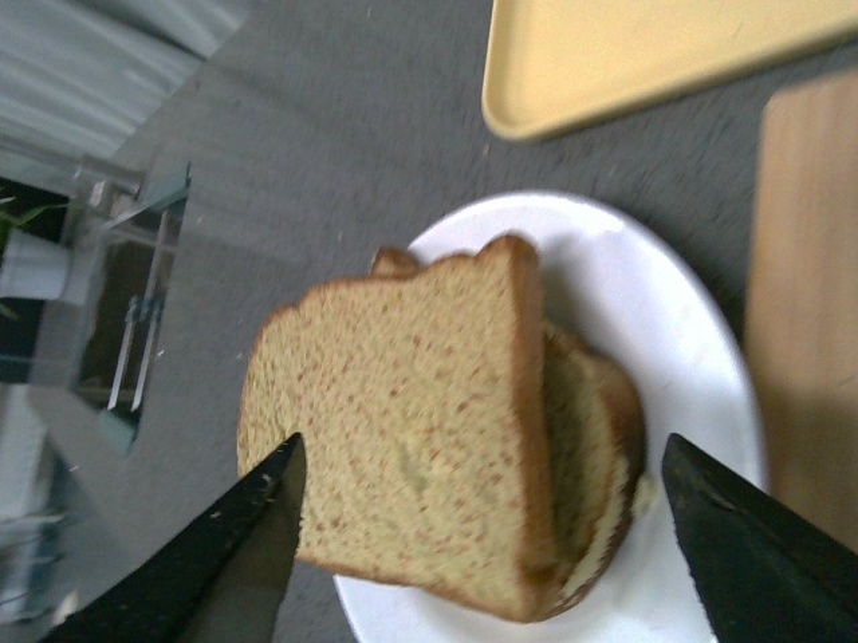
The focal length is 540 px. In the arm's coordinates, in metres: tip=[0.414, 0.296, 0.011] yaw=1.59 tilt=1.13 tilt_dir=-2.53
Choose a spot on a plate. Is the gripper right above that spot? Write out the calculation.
Plate: pixel (618, 287)
Spot straight below the gripper: (695, 473)
Gap right in the image: about -0.005 m
Gap up in the image: about 0.055 m
Image right, in the arm's axes = (cos(yaw), sin(yaw)) = (cos(1.59), sin(1.59)) = (-0.019, 1.000)
Image up, in the arm's axes = (-sin(yaw), cos(yaw)) = (-1.000, -0.019)
Move = gap right * image right + gap up * image up = -0.005 * (-0.019, 1.000) + 0.055 * (-1.000, -0.019) = (-0.055, -0.006) m
Goal = tip + move = (0.414, 0.296) + (-0.055, -0.006) = (0.359, 0.290) m
Distance to move = sqrt((-0.055)^2 + (-0.006)^2) = 0.055 m
Lined up (within 0.02 m)? 0.055 >= 0.02, so no
